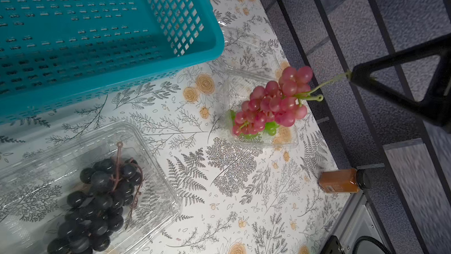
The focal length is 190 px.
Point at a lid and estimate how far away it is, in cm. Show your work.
Location: (363, 179)
Endpoints: (358, 170), (367, 188)
Size in the image = sqrt((367 - 358)**2 + (188 - 170)**2) = 20 px
Real size ~ 4.2 cm
Distance from the camera = focal length * real size / size in the image = 190 * 4.2 / 20 = 39.9 cm
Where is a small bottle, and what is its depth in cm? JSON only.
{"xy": [340, 180], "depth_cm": 45.4}
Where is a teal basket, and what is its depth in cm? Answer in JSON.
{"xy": [50, 46], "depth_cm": 25.1}
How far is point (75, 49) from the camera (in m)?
0.265
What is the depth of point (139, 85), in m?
0.306
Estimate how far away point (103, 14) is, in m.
0.292
